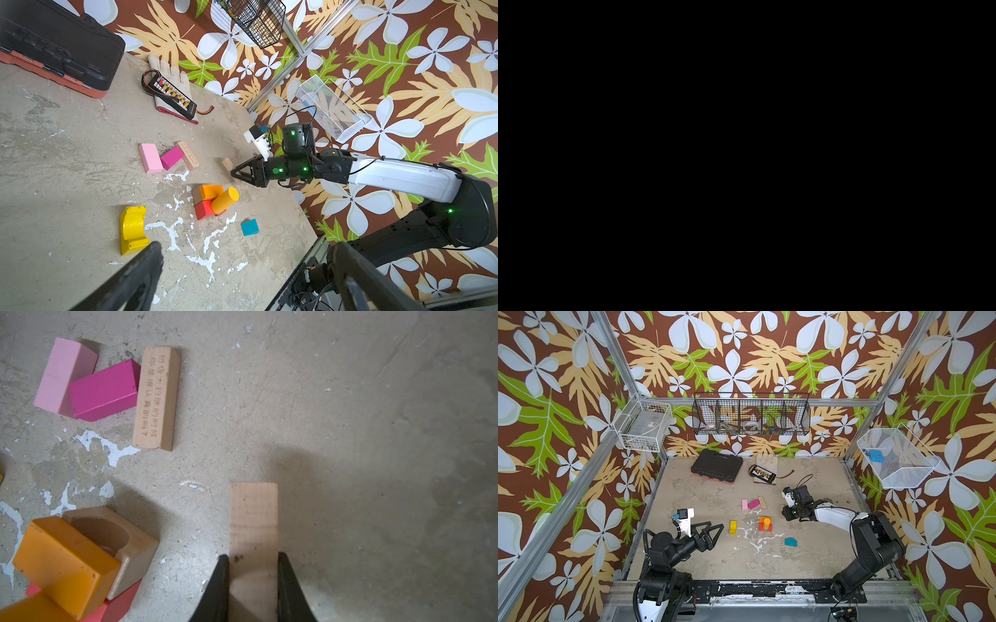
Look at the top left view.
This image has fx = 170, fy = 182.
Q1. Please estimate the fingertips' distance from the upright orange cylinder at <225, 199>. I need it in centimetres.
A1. Around 26.1 cm to the upright orange cylinder at <225, 199>.

